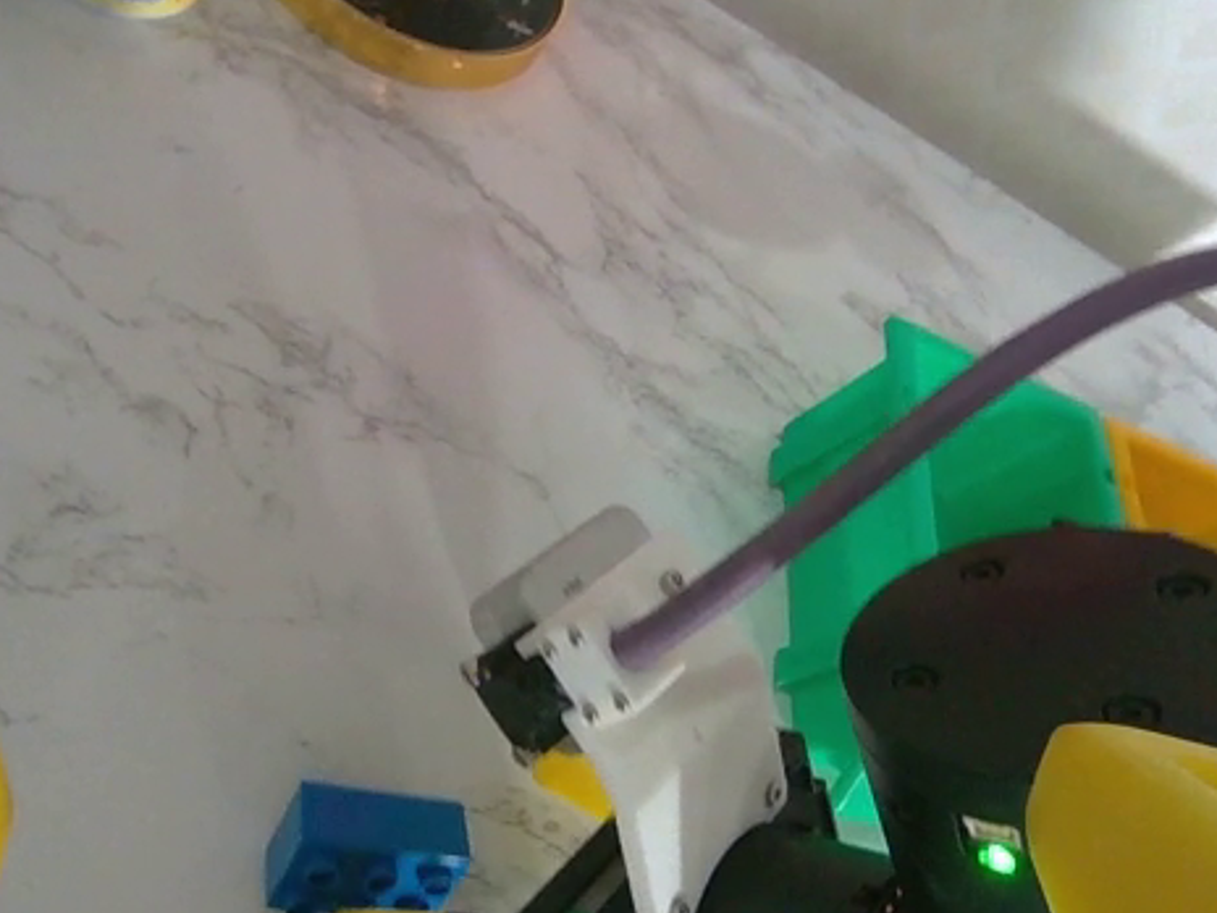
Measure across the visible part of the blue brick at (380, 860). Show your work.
Real size: about 5.5 cm
Opposite edges: (269, 844), (464, 873)
Apparent size = sqrt((464 - 269)^2 + (873 - 844)^2) = 197 px
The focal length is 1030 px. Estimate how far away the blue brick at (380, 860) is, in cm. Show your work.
Distance = focal length * real size / apparent size = 1030 * 5.5 / 197 = 28.8 cm
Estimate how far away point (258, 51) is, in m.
0.410
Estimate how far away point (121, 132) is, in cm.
36.4
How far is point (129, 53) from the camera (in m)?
0.380
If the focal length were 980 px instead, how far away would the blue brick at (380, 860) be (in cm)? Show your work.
Distance = focal length * real size / apparent size = 980 * 5.5 / 197 = 27.4 cm
